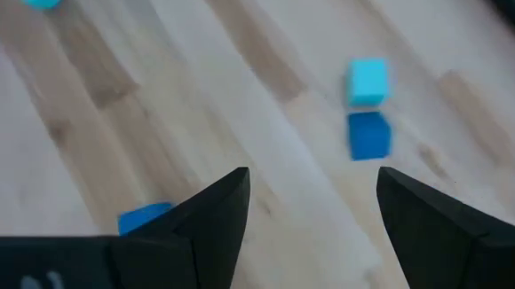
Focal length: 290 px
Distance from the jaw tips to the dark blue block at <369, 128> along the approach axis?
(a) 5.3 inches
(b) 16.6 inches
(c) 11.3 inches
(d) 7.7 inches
(a)
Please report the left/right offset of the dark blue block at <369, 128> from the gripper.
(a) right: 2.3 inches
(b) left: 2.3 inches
(a)
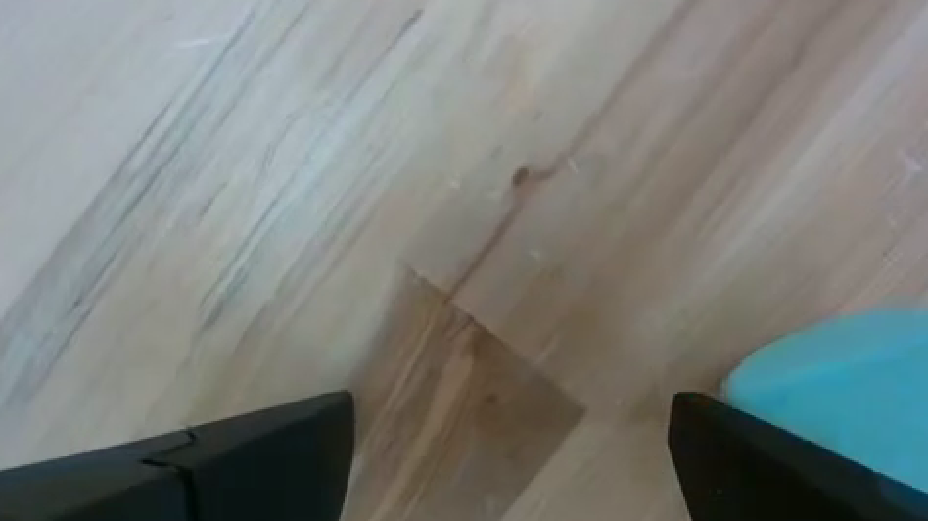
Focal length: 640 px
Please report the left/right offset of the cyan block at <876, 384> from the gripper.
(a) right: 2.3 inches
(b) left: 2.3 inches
(a)
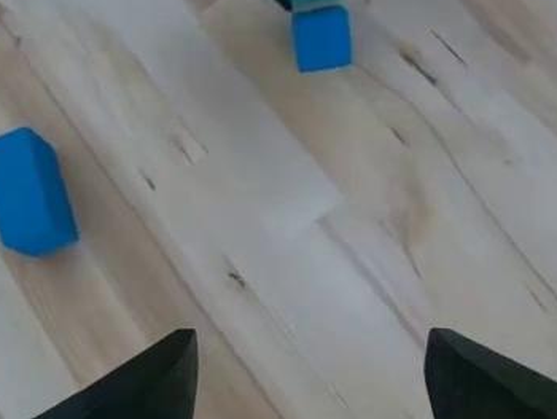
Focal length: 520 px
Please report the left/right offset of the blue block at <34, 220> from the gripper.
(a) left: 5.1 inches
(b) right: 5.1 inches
(a)
